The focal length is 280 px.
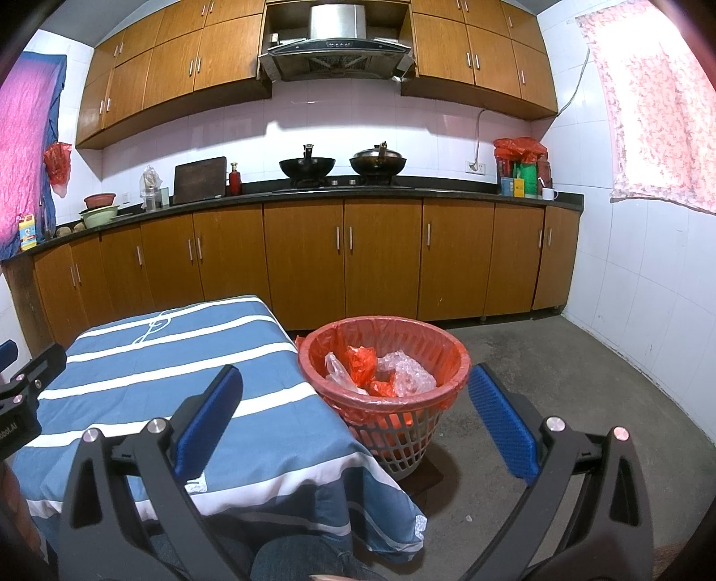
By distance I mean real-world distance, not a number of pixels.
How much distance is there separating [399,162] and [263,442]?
56.15 inches

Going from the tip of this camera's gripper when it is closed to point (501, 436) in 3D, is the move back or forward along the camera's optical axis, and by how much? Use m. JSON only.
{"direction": "back", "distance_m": 0.047}

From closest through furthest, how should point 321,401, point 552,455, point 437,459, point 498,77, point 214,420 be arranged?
point 552,455 → point 214,420 → point 321,401 → point 437,459 → point 498,77

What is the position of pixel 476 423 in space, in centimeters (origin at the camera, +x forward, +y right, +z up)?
(83.0, 42.4, -46.5)

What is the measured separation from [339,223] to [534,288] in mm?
1236

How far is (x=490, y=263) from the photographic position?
1369 mm

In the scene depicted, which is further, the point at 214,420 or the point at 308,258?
the point at 308,258

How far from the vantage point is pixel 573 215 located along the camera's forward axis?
1.292m

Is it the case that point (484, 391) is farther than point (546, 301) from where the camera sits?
No

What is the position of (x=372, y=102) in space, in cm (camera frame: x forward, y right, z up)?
(152.6, 10.4, 127.3)

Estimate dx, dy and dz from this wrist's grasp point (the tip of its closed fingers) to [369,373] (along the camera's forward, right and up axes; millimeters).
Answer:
(312, 21, -98)

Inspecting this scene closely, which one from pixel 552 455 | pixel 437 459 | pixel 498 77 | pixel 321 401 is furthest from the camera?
pixel 498 77

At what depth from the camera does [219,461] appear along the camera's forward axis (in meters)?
0.229

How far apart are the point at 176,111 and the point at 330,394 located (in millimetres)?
2042

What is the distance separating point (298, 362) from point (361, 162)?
1254 millimetres

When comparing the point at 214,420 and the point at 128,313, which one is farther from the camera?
the point at 128,313

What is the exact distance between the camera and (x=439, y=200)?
1.241m

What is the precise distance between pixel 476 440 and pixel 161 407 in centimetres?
88.0

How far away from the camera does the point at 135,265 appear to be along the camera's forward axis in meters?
1.200

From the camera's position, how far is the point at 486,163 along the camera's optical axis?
170.2cm

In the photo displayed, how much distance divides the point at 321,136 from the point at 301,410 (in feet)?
5.666

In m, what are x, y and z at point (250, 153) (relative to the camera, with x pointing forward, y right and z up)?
(1.573, -0.709, 0.927)

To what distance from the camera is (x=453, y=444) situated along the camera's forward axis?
29.66 inches

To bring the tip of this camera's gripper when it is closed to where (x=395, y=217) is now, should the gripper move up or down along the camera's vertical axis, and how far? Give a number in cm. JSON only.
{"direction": "up", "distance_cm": 38.7}

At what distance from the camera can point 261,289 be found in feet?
4.339

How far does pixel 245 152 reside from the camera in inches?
61.67

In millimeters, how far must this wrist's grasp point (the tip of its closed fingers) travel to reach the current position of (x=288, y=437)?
208
